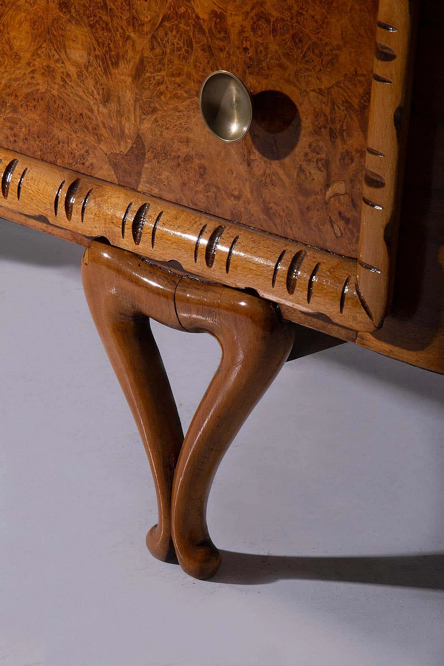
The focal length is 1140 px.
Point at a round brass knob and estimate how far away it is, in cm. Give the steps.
Pixel: (225, 106)
Opposite edges: (215, 72), (235, 141)
Size in the image = sqrt((235 - 215)^2 + (141 - 72)^2) = 72 px
True size ≈ 3.8 cm
Depth = focal length * true size / size in the image = 1140 * 3.8 / 72 = 60.2 cm
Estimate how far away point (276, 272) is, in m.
0.62
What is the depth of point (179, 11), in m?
0.61
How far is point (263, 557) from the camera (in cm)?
85.8
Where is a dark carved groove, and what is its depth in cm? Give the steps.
Pixel: (363, 301)
Opposite edges: (355, 282), (373, 323)
Size in the image = sqrt((373 - 355)^2 + (323 - 282)^2) = 45 px
True size ≈ 2.3 cm
Depth = focal length * true size / size in the image = 1140 * 2.3 / 45 = 58.3 cm
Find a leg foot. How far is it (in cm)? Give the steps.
Pixel: (154, 396)
Opposite edges: (167, 271), (210, 574)
Size in the image = sqrt((210 - 167)^2 + (574 - 271)^2) = 306 px
True size ≈ 19.7 cm
Depth = focal length * true size / size in the image = 1140 * 19.7 / 306 = 73.4 cm
